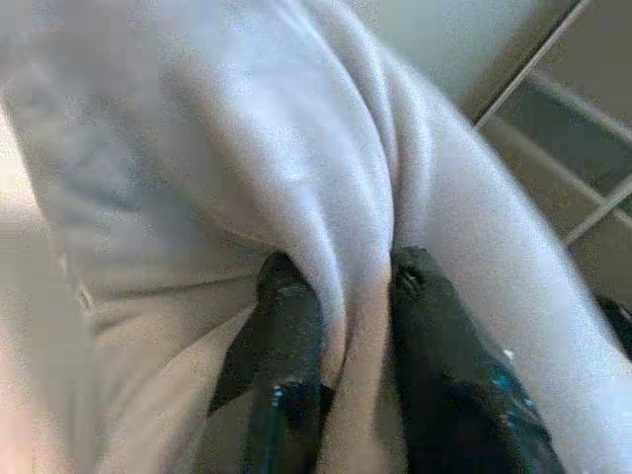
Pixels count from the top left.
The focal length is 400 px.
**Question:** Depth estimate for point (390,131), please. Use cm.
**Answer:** About 11.0 cm.

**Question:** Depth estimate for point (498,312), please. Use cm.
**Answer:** About 9.4 cm.

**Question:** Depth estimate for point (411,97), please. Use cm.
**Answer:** About 11.5 cm.

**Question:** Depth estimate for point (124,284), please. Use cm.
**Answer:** About 11.7 cm.

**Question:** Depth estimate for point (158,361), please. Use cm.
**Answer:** About 10.4 cm.

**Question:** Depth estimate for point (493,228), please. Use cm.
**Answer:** About 10.3 cm.

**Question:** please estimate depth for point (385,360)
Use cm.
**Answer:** About 7.4 cm.

